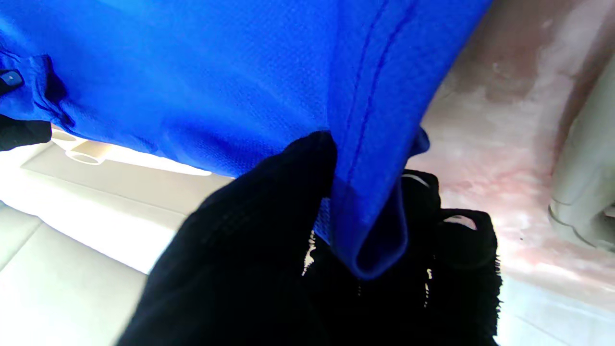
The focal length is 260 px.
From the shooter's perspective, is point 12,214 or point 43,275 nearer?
point 43,275

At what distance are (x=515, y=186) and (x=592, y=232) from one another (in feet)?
0.12

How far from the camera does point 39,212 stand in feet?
1.34

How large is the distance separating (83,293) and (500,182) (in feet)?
1.42

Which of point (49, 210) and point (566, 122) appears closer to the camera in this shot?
point (566, 122)

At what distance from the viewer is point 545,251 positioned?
0.16m

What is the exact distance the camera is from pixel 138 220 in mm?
330

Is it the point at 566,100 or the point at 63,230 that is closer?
the point at 566,100

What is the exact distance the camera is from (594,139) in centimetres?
8.9

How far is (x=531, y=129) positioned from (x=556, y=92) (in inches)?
0.70

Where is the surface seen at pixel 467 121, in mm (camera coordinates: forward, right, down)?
(112, 67, -24)

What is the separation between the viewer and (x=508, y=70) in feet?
0.29

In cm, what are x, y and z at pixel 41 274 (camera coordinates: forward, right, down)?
(33.8, -35.4, 12.7)

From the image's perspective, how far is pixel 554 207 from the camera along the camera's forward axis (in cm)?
11.8

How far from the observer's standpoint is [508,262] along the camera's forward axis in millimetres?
198

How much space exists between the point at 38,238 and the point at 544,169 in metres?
0.57

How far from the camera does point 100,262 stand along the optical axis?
13.25 inches

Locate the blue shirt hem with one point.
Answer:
(375, 144)
